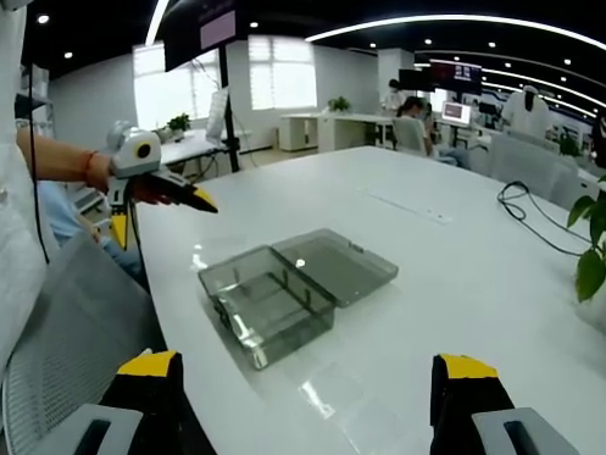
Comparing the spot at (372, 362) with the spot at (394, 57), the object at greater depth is the spot at (394, 57).
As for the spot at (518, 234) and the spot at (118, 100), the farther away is the spot at (118, 100).
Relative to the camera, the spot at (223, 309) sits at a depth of 26.3 cm.
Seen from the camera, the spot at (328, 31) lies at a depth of 431.2 cm.
